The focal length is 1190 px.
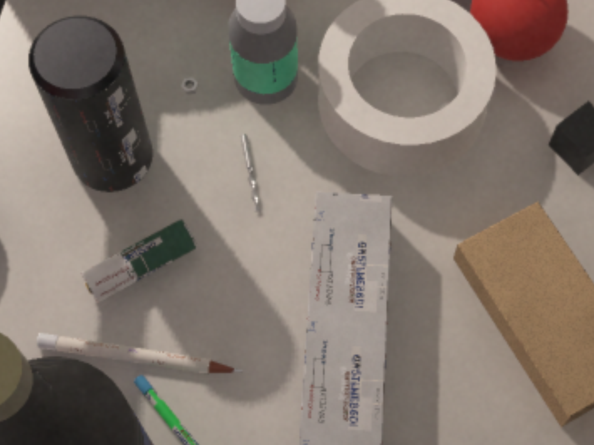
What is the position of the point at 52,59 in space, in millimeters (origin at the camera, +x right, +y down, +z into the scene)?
(-134, -90, 664)

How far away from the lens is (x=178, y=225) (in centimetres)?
74.9

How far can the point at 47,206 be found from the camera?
77.6cm

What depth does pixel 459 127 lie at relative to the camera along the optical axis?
0.74 m

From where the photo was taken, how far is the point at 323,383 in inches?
27.09

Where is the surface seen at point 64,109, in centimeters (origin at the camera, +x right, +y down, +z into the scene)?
(-12.9, -6.3, 67.2)

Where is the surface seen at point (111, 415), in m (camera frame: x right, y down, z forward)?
(-0.079, 0.083, 0.518)

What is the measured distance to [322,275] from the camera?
28.09 inches

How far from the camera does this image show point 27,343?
0.74 meters

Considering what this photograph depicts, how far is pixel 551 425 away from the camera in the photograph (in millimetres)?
717

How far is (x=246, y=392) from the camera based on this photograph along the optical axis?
28.66 inches

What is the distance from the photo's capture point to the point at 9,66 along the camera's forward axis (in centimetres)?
81.6
